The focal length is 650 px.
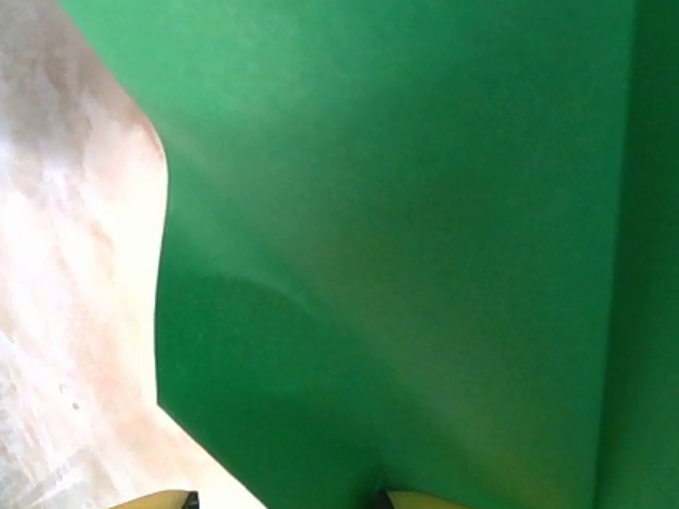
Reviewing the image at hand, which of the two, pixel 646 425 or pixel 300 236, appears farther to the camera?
pixel 300 236

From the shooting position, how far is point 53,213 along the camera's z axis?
6.21 inches

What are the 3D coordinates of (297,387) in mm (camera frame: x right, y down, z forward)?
(-6, 20, 96)

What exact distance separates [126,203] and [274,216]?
51 millimetres

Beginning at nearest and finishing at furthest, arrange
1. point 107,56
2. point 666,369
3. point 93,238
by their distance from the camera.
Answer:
point 666,369
point 107,56
point 93,238

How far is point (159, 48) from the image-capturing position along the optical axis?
0.101m

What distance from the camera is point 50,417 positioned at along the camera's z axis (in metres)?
0.213

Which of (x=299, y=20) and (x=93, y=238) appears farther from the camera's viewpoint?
(x=93, y=238)

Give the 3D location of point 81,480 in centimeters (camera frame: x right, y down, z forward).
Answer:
(-8.7, 7.6, 21.0)

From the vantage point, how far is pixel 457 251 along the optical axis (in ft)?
0.245

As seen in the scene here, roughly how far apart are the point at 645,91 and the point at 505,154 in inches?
0.56

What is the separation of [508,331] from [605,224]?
0.64 inches

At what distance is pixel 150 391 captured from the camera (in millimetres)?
147

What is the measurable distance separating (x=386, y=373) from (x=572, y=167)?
3.7 cm

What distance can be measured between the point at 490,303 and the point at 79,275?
0.383 feet

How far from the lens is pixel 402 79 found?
0.239 feet

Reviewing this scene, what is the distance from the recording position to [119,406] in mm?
164

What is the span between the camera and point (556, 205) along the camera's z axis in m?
0.067

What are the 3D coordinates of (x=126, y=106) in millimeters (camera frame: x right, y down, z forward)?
(-39, -27, 118)

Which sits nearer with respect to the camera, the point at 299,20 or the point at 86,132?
the point at 299,20

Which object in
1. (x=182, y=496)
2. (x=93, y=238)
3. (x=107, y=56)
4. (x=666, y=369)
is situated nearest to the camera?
(x=666, y=369)

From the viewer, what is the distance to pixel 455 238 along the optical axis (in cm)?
7.4

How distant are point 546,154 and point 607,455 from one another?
0.033m
